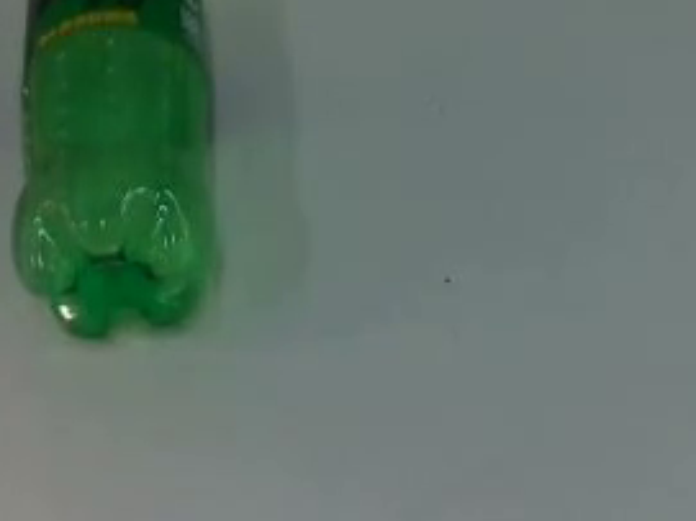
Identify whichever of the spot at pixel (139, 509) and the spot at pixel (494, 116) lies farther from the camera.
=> spot at pixel (494, 116)
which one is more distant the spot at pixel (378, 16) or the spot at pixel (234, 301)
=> spot at pixel (378, 16)
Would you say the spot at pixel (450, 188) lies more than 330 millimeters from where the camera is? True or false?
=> True
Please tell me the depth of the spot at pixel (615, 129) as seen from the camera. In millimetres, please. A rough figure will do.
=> 572
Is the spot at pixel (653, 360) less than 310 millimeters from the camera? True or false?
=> False
